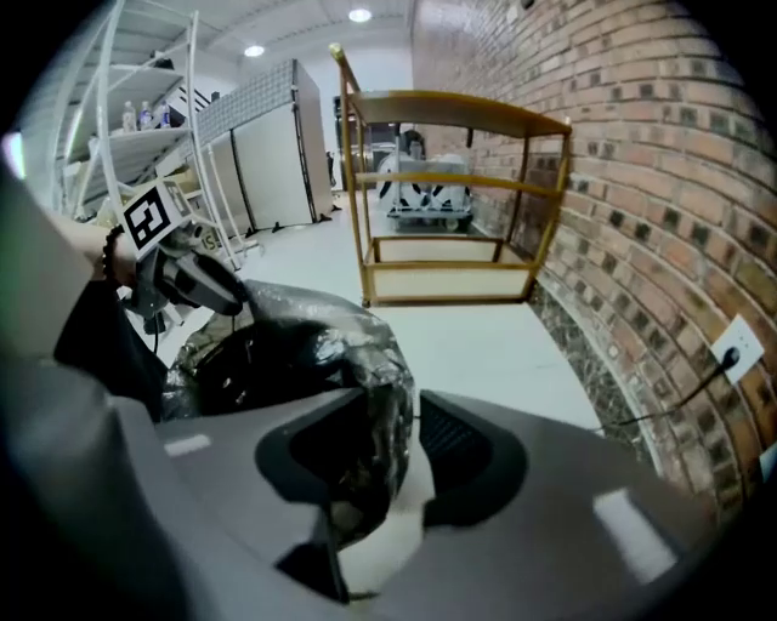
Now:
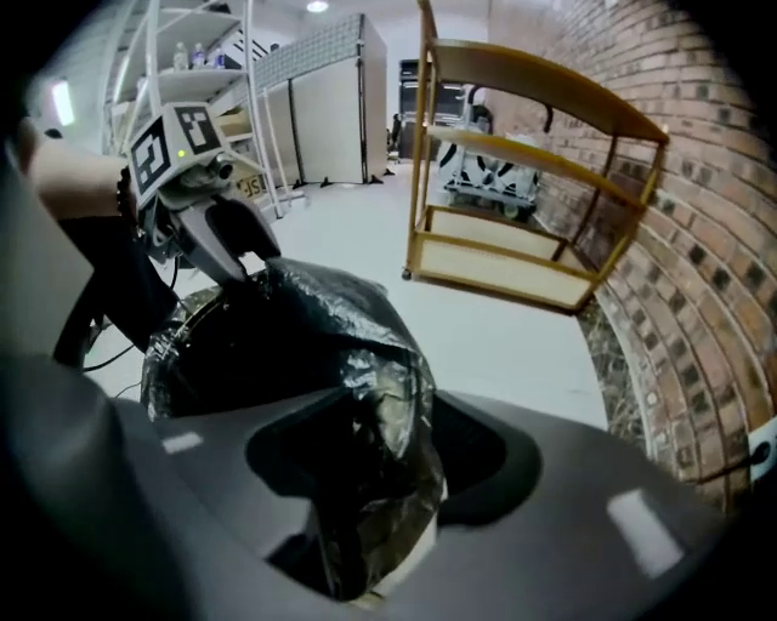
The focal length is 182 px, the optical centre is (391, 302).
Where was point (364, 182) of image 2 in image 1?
[314, 221]
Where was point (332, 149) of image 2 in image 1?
[278, 194]
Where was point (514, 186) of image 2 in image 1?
[449, 201]
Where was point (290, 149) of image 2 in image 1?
[239, 199]
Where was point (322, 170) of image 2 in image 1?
[271, 215]
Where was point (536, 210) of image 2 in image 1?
[473, 218]
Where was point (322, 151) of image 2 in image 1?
[269, 197]
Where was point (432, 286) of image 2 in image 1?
[391, 308]
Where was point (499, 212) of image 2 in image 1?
[442, 227]
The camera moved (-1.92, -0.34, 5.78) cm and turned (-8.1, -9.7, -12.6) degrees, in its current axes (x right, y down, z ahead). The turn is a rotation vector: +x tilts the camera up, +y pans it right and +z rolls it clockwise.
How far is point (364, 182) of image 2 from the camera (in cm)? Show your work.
Same point in image 1: (314, 221)
Lens distortion: too large to triangulate
Estimated depth: about 174.6 cm
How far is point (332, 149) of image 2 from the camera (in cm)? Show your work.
Same point in image 1: (278, 194)
Lens distortion: too large to triangulate
Estimated depth: about 156.7 cm
